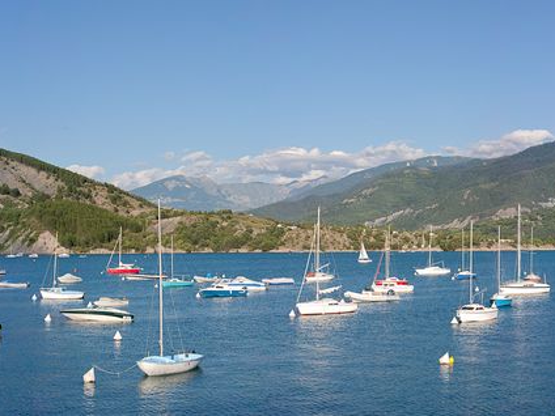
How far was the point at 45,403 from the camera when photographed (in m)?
58.9

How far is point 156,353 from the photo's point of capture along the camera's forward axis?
7884cm

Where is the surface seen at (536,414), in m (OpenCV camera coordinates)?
(14.73, 11.81, 57.77)

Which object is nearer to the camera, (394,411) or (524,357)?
(394,411)

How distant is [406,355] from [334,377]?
12.4 meters

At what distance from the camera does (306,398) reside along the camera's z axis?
61.5m

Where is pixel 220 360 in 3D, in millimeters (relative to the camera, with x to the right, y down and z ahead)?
(-4376, 11711, 76056)

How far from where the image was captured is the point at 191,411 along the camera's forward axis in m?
56.9

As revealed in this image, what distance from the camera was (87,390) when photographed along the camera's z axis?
63.0 m

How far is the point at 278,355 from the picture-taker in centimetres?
7967

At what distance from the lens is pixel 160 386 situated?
2532 inches

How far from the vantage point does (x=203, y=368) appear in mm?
71497

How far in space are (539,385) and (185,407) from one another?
80.1ft

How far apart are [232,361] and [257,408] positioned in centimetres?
1767

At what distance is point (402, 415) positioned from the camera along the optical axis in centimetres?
5695

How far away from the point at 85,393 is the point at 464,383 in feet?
81.7

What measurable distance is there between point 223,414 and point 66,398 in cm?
1075

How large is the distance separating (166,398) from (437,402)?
647 inches

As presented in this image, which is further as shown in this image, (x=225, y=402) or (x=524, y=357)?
(x=524, y=357)

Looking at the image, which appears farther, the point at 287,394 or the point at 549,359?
the point at 549,359

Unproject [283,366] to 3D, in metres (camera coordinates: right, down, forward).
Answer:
(0.41, 11.73, 73.31)
